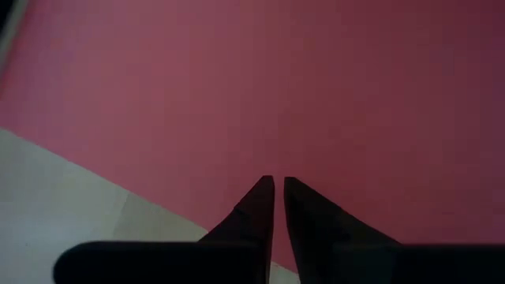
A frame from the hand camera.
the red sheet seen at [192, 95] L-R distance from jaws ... Left 4.4cm.
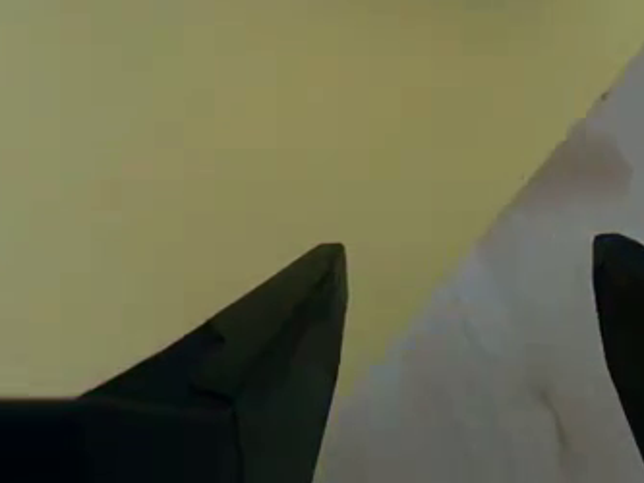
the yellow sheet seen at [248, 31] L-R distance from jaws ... Left 5.7cm.
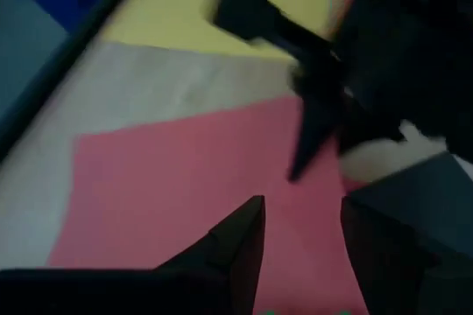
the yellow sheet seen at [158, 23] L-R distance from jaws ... Left 18.0cm.
